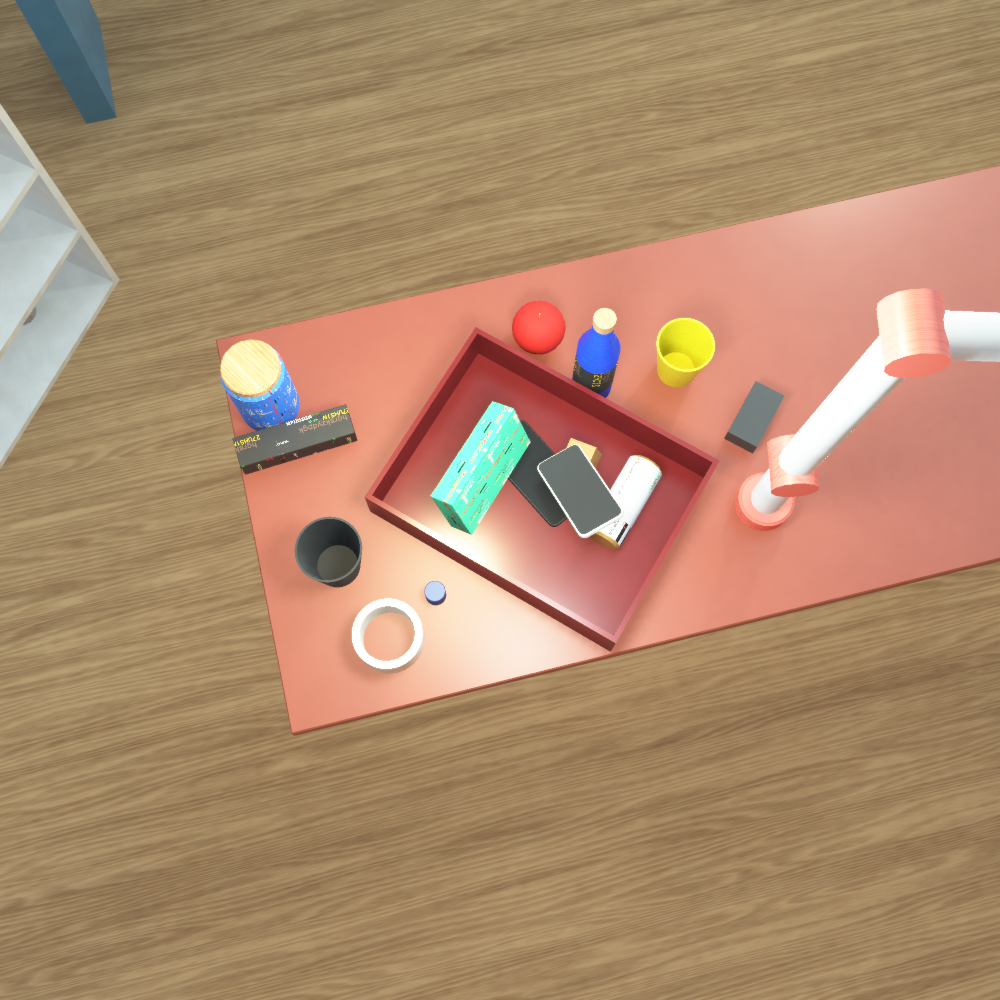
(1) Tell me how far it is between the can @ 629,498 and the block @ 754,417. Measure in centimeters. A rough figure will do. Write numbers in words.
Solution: Twenty-three centimetres.
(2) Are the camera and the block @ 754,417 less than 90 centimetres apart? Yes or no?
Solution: No.
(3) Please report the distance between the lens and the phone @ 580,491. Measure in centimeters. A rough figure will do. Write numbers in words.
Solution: One hundred fifty-nine centimetres.
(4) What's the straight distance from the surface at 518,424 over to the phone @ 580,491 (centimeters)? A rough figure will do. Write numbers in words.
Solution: Thirteen centimetres.
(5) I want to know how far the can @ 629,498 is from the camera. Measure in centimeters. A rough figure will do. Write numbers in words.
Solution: One hundred sixty-two centimetres.
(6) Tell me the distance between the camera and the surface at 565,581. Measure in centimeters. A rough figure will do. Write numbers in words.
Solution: One hundred sixty-four centimetres.
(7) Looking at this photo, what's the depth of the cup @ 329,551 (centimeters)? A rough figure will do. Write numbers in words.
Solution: One hundred sixty-five centimetres.
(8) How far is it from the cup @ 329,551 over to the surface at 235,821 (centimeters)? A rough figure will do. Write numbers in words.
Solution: One hundred three centimetres.
